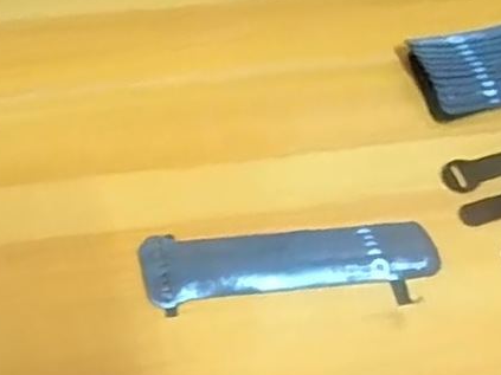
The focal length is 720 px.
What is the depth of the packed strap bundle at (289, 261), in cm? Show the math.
Opposite edges: (141, 276), (439, 257)
Real size ≈ 20.6 cm
Apparent size = √((439 − 141)² + (276 − 257)²) = 299 px
Distance = focal length × real size ÷ apparent size = 720 × 20.6 ÷ 299 = 49.6 cm
